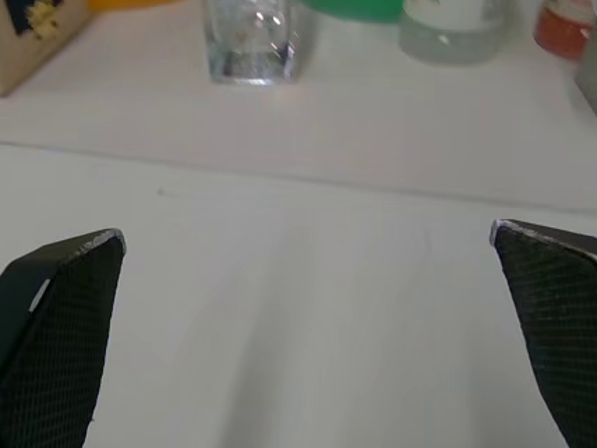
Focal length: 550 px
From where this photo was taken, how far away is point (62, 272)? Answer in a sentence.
The camera sees point (62, 272) at a depth of 7.2 cm.
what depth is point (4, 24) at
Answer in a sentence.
In camera coordinates, point (4, 24) has a depth of 31.1 cm.
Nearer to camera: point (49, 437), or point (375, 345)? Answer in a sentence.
Measured from the camera, the closer of point (49, 437) and point (375, 345) is point (49, 437).
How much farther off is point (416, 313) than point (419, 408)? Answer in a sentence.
Behind point (419, 408), at a greater camera distance, sits point (416, 313), by 2.7 cm.
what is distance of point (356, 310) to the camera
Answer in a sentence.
Seen from the camera, point (356, 310) lies at a depth of 20.8 cm.
